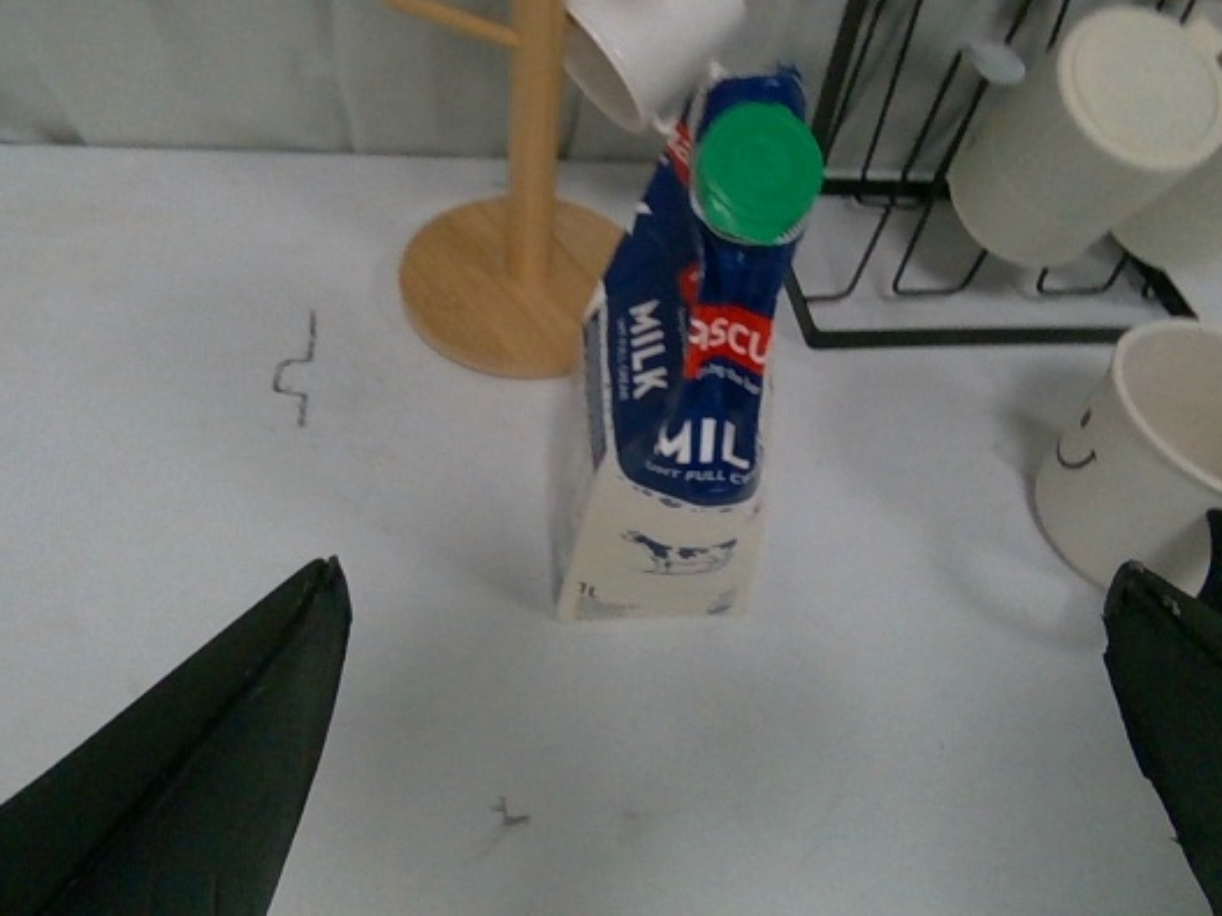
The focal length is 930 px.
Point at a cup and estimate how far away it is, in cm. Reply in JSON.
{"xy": [655, 1], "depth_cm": 37.0}
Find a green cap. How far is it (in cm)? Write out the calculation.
Position in the image: (757, 163)
Edge pixels: (758, 103), (758, 242)
Apparent span = 242 - 103 = 139 px
True span ≈ 3.4 cm
Distance from the camera = focal length * true span / apparent span = 930 * 3.4 / 139 = 22.7 cm
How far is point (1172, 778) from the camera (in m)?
0.089
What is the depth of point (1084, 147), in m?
0.365
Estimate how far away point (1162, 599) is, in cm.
9.1
